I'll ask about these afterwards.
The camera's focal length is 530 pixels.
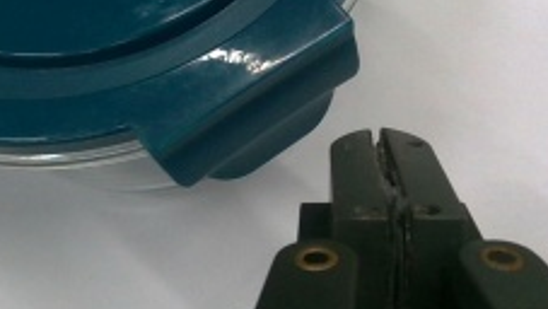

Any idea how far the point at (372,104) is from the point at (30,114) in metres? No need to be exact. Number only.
0.11
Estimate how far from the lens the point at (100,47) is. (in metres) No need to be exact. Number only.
0.12
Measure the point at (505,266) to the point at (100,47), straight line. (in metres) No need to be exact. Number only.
0.09
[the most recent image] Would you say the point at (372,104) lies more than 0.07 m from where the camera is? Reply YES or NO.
YES.
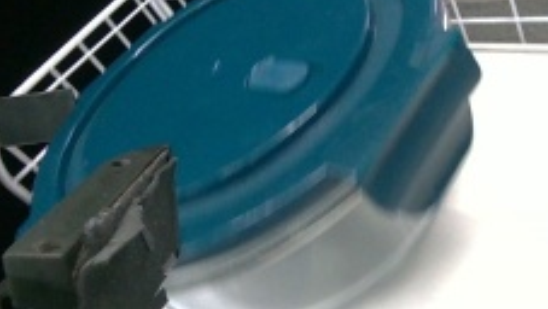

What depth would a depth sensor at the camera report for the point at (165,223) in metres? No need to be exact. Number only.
0.09
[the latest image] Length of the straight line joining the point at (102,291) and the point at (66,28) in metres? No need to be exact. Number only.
1.13
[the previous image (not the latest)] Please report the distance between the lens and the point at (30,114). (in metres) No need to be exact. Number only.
0.11
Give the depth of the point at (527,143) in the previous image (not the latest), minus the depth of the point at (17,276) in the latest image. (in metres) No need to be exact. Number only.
0.09
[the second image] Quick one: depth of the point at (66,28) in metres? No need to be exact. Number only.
1.10
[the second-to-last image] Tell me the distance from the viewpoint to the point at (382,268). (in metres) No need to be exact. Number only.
0.08
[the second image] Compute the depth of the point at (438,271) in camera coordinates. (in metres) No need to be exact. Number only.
0.37
